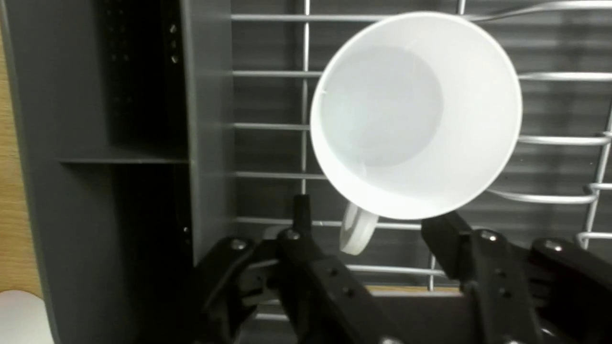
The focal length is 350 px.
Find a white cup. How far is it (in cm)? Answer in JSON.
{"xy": [381, 89], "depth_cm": 18.7}
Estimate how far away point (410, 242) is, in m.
0.239
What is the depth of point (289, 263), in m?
0.108
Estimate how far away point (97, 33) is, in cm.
14.2
